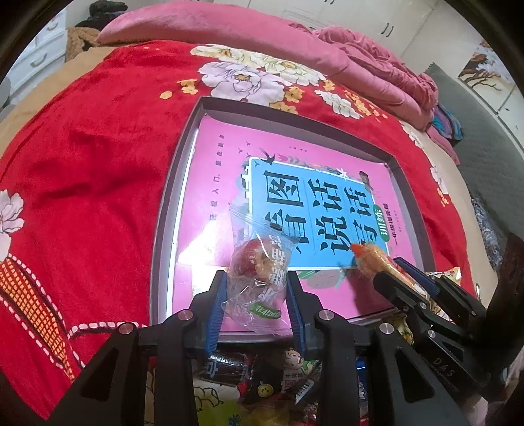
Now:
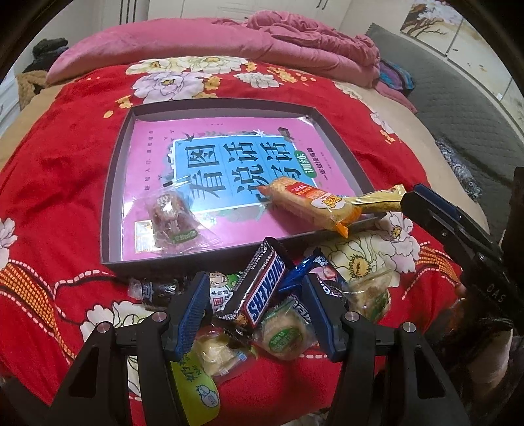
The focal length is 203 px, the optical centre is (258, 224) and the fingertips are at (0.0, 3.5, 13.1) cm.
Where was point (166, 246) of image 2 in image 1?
[239, 311]
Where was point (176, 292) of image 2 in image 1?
[248, 372]
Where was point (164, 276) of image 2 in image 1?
[234, 352]
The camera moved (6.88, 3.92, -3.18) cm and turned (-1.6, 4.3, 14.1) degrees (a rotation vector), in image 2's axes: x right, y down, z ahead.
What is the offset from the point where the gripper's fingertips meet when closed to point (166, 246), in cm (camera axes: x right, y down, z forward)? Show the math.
Same point in image 1: (239, 311)
Lens distortion: too large to triangulate
Estimated depth: about 14.8 cm
Right of the camera: about -7.2 cm
Down from the camera: about 1.7 cm
Offset = (right, down, depth) - fingertips = (-7.2, 1.7, 14.8) - (0.0, 3.5, 13.1) = (-7.2, -1.8, 1.7) cm
Is that point where the fingertips would close? no
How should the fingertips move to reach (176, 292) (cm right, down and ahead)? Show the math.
Same point in image 1: (248, 372)
Lens distortion: too large to triangulate
Estimated depth: about 13.9 cm
Right of the camera: about -6.2 cm
Down from the camera: about 5.1 cm
Offset = (right, down, depth) - fingertips = (-6.2, 5.1, 13.9) - (0.0, 3.5, 13.1) = (-6.2, 1.6, 0.8) cm
Is that point where the fingertips would close? no
